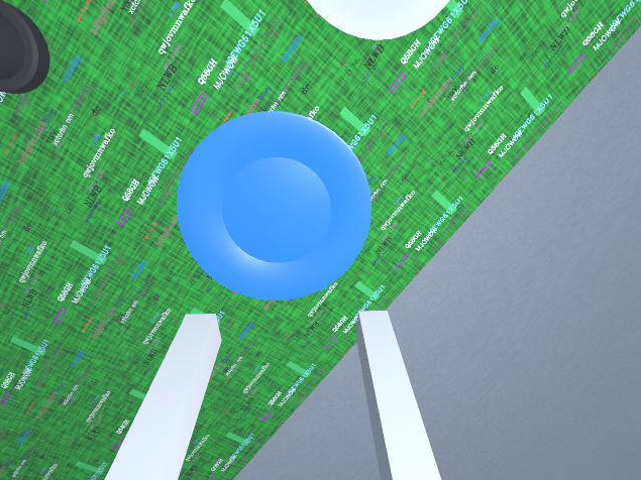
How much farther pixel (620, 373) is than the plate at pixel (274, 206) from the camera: 120.5 centimetres.
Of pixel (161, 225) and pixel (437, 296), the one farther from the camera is pixel (437, 296).
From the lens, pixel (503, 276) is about 133.8 centimetres away.
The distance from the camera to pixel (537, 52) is 39.8 centimetres.
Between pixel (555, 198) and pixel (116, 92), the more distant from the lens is pixel (555, 198).
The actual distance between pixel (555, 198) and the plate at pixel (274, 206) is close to 133.4 centimetres.
